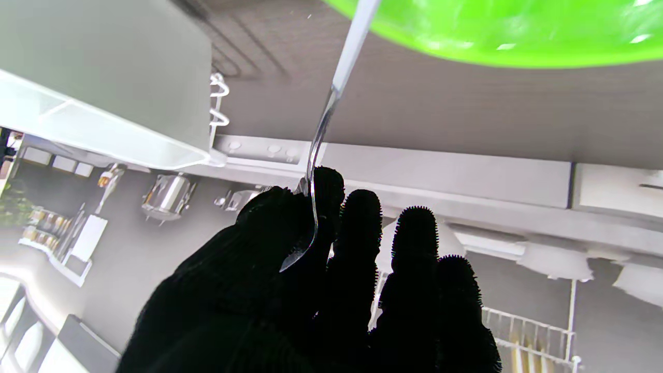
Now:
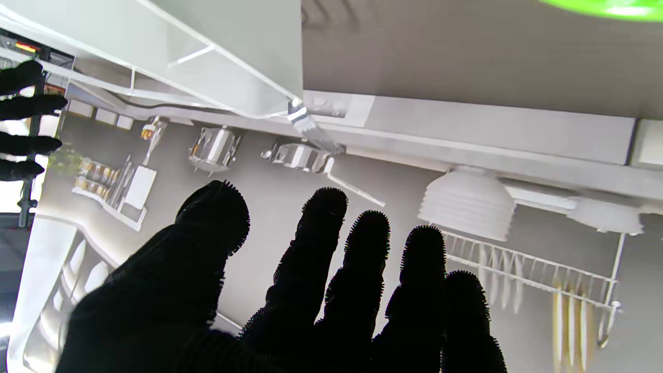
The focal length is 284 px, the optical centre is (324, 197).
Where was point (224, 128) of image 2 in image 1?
[179, 175]
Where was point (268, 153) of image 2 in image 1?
[222, 200]
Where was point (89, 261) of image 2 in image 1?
[24, 322]
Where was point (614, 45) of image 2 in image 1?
[528, 94]
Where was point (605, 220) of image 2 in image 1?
[555, 266]
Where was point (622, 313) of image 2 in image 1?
[583, 369]
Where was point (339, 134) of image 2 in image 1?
[292, 181]
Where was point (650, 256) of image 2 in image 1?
[604, 304]
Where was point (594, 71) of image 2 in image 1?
[518, 119]
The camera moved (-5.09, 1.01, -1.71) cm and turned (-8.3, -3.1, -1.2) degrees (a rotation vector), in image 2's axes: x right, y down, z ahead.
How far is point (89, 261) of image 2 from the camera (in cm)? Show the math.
Match in image 1: (24, 322)
Lens distortion: too large to triangulate
Estimated depth ≈ 73.6 cm
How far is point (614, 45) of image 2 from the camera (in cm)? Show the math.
Match in image 1: (528, 94)
Lens distortion: too large to triangulate
Estimated depth ≈ 21.4 cm
